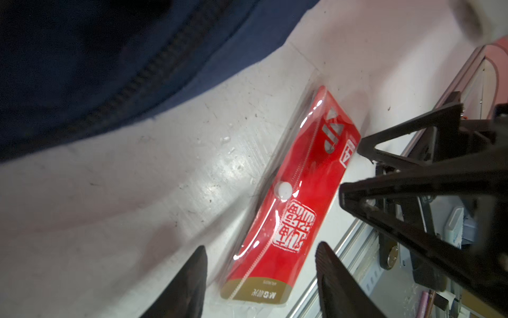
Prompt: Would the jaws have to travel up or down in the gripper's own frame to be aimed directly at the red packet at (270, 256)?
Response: Down

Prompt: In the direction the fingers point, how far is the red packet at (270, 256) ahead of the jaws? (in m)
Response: 0.025 m

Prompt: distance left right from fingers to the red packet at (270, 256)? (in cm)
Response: Right by 1.2 cm

